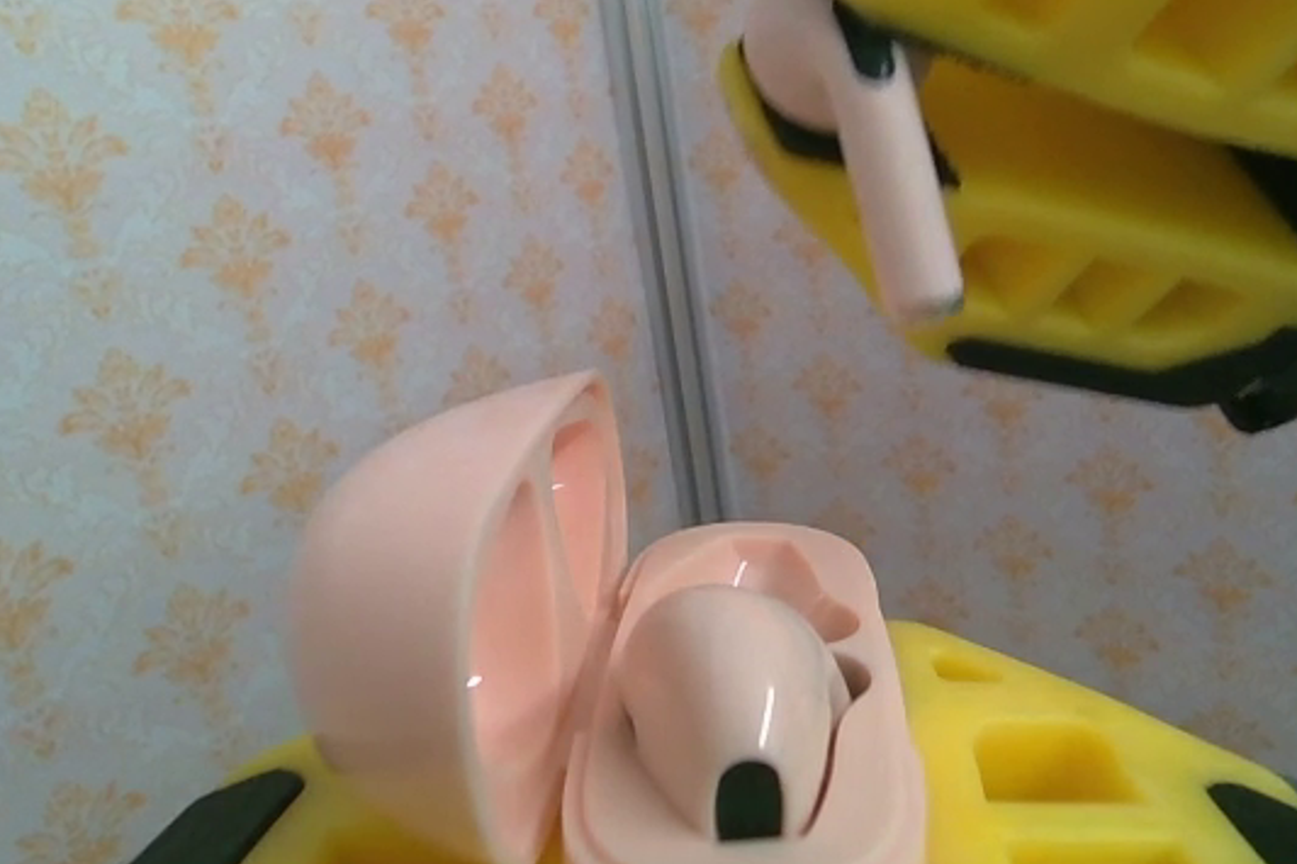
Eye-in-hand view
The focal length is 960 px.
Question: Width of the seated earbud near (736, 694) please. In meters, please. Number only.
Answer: 0.015

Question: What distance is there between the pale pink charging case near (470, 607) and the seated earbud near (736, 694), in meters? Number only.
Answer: 0.016

